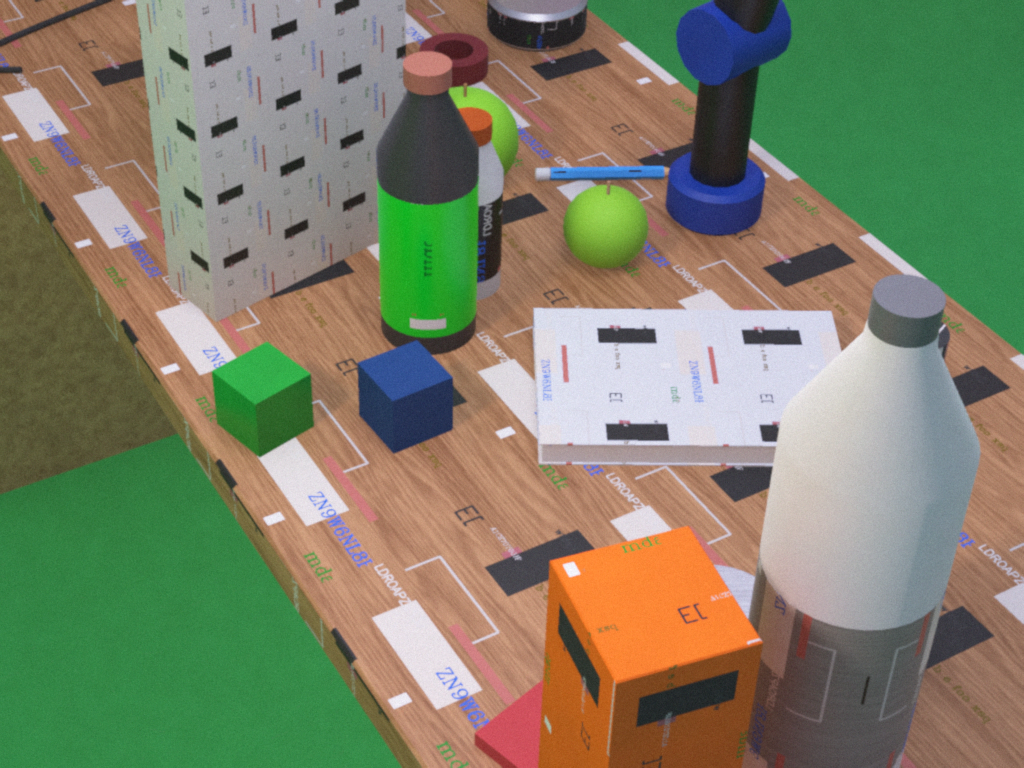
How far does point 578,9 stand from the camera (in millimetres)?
1507

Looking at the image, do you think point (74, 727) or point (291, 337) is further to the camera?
point (74, 727)

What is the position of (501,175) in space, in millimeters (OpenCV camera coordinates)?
(-7, -139, 1201)

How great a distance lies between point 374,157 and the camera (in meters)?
1.250

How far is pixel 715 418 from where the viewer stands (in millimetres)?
1133

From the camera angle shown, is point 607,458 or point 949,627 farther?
point 607,458

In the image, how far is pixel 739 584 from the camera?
0.998 meters

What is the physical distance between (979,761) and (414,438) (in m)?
0.392

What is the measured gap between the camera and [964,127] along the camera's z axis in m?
2.877

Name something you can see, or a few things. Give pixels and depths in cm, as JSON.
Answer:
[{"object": "cube", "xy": [263, 398], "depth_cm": 109.6}, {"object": "block", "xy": [405, 396], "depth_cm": 110.1}]

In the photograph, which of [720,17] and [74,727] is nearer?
[720,17]

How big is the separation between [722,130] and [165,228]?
394mm

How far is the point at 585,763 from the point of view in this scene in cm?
80.6

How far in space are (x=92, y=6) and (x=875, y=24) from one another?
6.210 feet

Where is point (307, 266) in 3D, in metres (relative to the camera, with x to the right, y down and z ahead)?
(-0.143, -0.082, 1.257)

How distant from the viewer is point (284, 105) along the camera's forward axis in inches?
45.88

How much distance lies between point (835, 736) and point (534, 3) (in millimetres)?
822

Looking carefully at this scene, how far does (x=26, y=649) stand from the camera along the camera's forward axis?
1.984 meters
